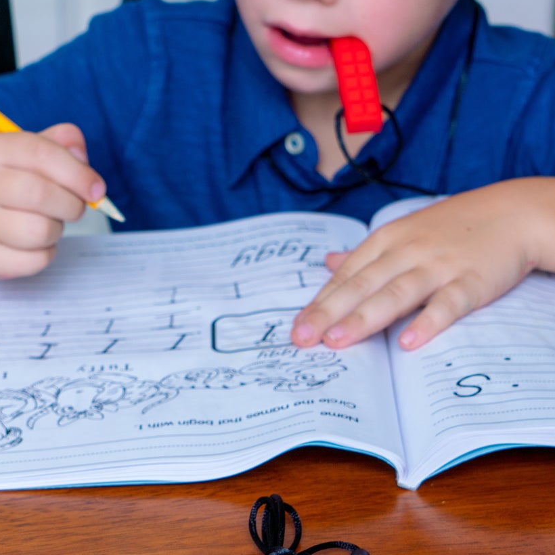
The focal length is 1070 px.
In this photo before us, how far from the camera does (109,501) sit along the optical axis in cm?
47

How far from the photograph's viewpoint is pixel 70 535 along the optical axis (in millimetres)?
437

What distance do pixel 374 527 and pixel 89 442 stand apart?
14 centimetres

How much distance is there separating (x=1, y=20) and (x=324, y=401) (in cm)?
59

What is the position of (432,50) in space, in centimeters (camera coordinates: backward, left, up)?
(-99, -14, 20)

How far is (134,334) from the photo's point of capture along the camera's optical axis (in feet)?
2.04

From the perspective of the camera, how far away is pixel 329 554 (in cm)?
43

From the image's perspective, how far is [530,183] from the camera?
0.73 metres

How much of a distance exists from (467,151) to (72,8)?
885mm

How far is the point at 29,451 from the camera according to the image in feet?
1.63

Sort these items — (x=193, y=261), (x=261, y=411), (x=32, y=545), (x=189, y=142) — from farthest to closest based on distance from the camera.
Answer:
1. (x=189, y=142)
2. (x=193, y=261)
3. (x=261, y=411)
4. (x=32, y=545)

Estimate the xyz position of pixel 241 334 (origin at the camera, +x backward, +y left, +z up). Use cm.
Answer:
(-62, 2, -3)

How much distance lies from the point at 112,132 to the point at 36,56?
0.75 meters

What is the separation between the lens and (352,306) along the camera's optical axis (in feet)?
2.02

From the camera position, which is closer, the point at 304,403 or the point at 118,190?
the point at 304,403

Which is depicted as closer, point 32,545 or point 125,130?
point 32,545

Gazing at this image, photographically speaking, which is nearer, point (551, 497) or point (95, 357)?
point (551, 497)

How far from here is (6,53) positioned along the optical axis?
981 millimetres

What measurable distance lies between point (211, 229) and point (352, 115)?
0.47ft

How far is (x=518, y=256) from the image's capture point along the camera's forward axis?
68 cm

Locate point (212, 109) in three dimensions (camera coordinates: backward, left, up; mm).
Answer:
(-979, 59, 150)

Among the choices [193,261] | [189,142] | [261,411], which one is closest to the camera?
[261,411]

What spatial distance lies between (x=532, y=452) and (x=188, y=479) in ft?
0.56
